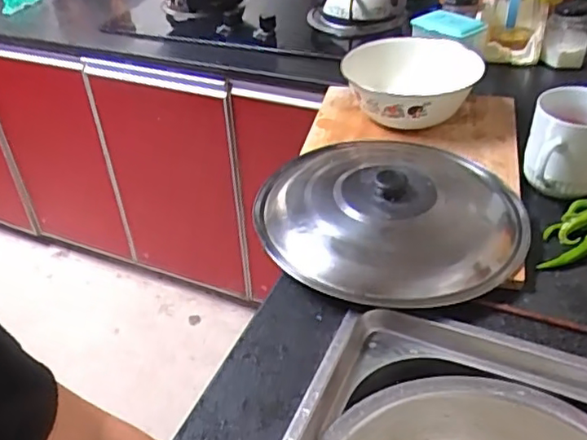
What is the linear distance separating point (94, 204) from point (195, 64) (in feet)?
2.051

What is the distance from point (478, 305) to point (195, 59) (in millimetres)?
815

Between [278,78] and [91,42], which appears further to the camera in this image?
[91,42]

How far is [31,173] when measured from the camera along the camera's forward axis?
5.546 ft

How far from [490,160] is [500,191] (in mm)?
77

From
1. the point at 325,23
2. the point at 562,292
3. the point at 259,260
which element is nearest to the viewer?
the point at 562,292

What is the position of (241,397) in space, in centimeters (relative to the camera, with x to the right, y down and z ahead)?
(-5.3, 18.1, 61.8)

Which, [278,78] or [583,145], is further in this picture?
[278,78]

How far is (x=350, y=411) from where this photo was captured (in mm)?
615

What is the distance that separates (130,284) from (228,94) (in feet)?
2.601

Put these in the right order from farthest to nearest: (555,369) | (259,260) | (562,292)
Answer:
1. (259,260)
2. (562,292)
3. (555,369)

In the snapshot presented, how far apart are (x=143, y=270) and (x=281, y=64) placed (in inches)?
32.00

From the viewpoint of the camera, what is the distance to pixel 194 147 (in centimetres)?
143.7

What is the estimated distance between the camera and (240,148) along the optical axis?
138.7 cm

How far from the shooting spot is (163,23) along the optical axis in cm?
147.5

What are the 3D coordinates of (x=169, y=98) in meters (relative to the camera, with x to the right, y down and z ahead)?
(-0.278, -0.275, 1.353)

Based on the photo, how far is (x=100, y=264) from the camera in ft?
6.002

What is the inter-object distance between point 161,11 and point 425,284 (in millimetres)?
1072

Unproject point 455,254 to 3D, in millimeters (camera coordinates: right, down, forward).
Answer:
(187, 40, 713)

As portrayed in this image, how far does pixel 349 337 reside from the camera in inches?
26.47

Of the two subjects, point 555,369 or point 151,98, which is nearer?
point 555,369

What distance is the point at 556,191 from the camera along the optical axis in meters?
0.819

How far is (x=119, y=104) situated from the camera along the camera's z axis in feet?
4.705
